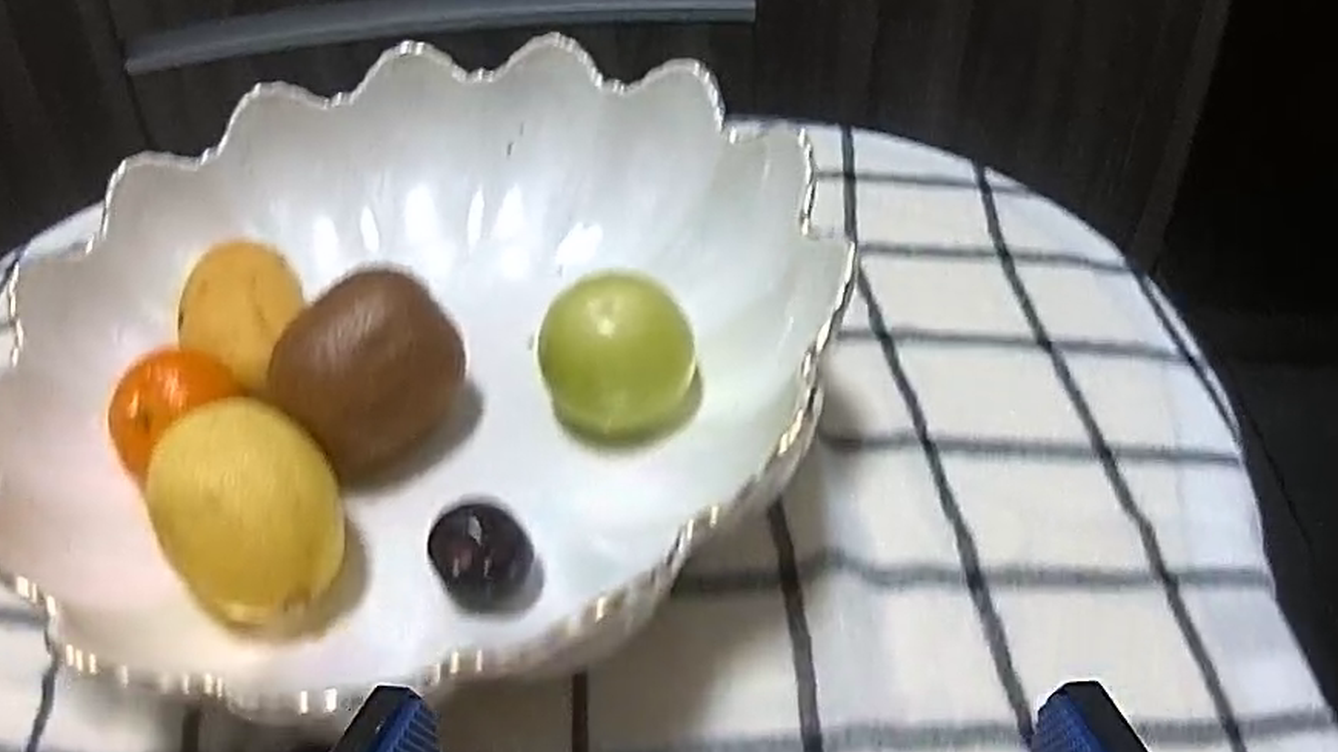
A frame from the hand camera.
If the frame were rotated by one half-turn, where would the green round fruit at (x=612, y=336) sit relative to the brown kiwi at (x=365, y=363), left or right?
Left.

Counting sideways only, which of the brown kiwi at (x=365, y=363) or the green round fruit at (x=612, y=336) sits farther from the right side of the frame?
The brown kiwi.

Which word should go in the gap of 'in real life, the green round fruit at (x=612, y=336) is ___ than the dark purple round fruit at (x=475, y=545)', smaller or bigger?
Bigger.

